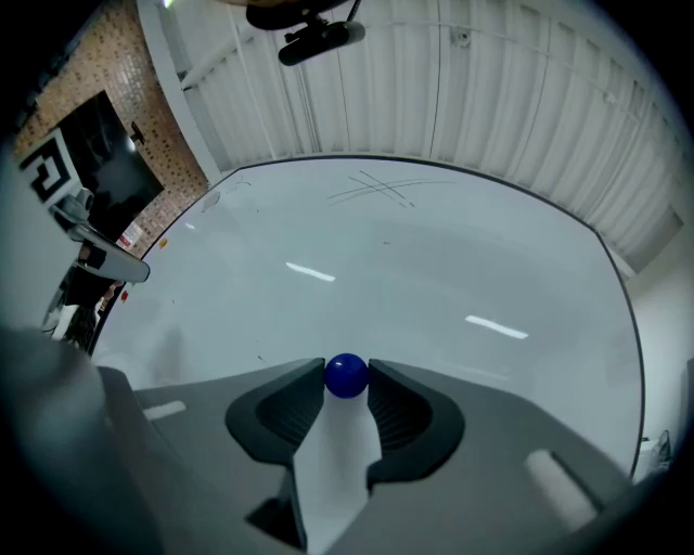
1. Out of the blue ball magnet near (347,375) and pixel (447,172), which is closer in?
blue ball magnet near (347,375)
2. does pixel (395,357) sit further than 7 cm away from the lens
Yep
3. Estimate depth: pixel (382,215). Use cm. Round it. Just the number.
21
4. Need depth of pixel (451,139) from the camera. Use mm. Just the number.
1007
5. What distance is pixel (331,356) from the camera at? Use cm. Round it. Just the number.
12
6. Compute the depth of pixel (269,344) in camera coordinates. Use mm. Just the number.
131
